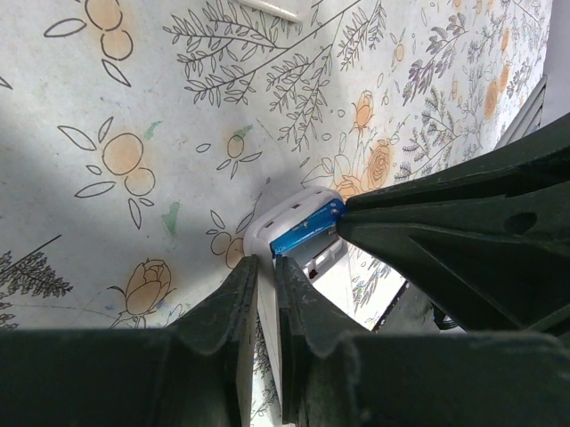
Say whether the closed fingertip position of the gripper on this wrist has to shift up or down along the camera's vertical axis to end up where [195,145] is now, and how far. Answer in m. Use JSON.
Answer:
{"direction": "up", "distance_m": 0.043}

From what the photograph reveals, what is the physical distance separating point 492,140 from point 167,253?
0.390 metres

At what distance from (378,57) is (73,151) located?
16.2 cm

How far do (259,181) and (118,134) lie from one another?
0.060 meters

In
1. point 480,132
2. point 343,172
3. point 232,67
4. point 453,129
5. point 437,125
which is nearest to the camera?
point 232,67

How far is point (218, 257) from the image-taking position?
146 mm

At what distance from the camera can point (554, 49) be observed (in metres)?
0.531

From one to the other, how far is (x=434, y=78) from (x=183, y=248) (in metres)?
0.216

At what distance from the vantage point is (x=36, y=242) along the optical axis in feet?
0.315

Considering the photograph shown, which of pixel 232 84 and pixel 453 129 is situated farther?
pixel 453 129

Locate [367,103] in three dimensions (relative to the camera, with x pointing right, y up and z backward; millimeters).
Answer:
(43, 58, -203)

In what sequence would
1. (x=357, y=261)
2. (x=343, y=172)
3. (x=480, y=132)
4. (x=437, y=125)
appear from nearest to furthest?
(x=343, y=172)
(x=357, y=261)
(x=437, y=125)
(x=480, y=132)

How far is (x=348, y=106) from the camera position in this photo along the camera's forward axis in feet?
0.626

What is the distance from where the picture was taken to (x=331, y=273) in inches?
7.07

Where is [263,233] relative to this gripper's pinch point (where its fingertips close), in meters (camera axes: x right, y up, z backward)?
(-0.003, 0.012, 0.000)

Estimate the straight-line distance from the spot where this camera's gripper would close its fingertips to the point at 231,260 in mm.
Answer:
16

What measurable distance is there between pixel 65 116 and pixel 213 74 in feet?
0.162

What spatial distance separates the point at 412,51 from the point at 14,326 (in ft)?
0.771

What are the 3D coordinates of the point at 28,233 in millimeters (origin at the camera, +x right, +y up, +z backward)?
(-65, -5, -94)

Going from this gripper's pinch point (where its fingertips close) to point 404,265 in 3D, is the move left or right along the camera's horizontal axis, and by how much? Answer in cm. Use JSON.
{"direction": "right", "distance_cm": 5.4}

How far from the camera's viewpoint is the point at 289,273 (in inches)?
4.66

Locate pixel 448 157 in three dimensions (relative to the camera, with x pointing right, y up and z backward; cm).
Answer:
(13.4, 4.6, -31.7)

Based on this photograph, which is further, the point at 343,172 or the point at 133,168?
the point at 343,172

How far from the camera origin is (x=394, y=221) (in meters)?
0.144

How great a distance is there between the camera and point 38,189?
0.308 ft

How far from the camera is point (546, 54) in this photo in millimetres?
540

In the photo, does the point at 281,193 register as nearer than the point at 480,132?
Yes
